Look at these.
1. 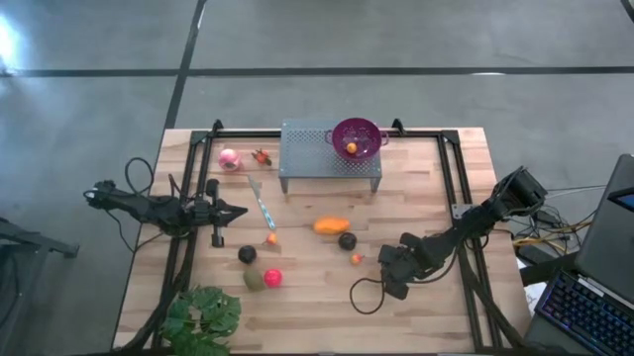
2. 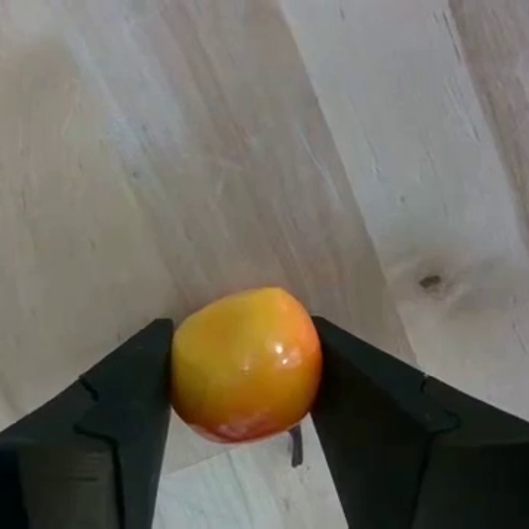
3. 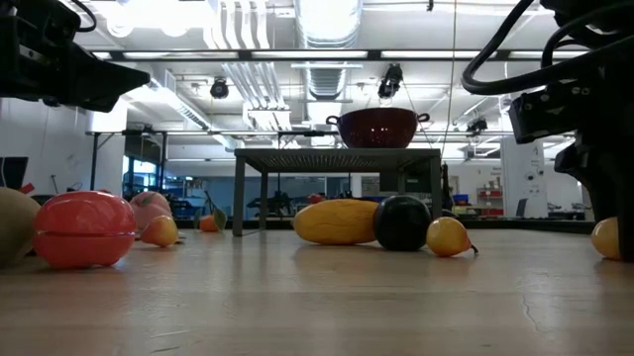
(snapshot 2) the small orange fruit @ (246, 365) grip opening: 2.8 centimeters.
